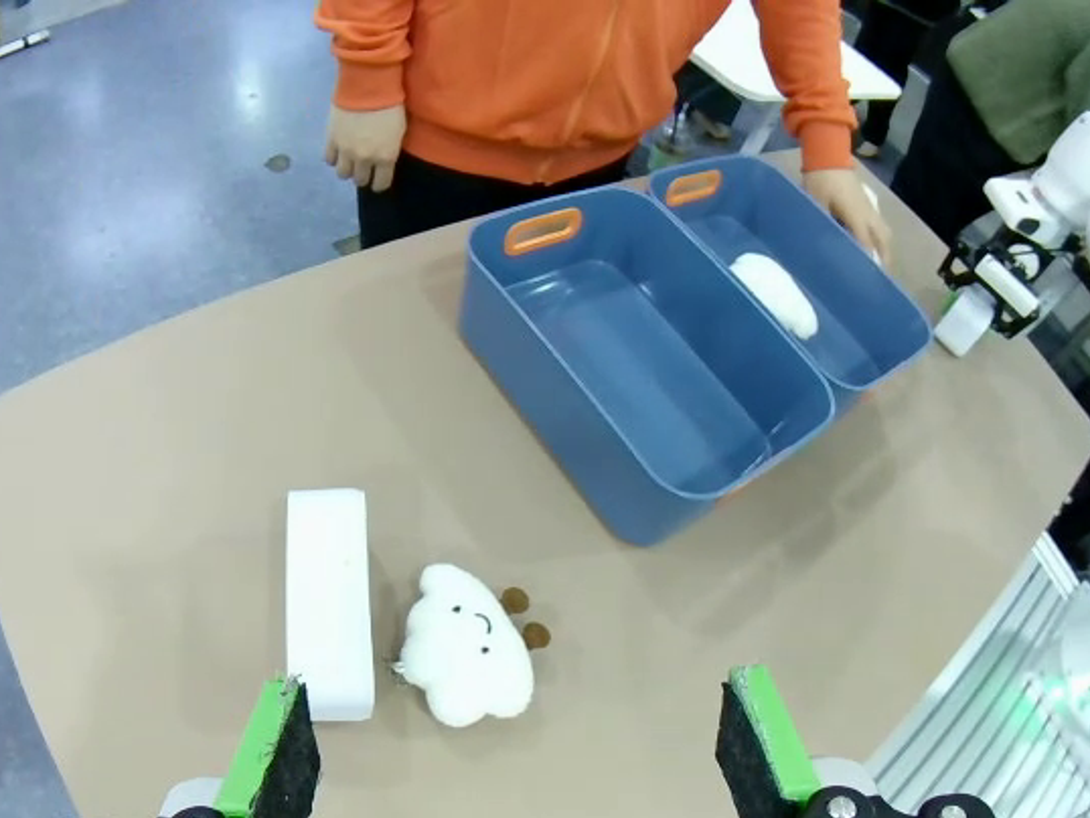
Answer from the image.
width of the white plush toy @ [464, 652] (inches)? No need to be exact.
4 inches.
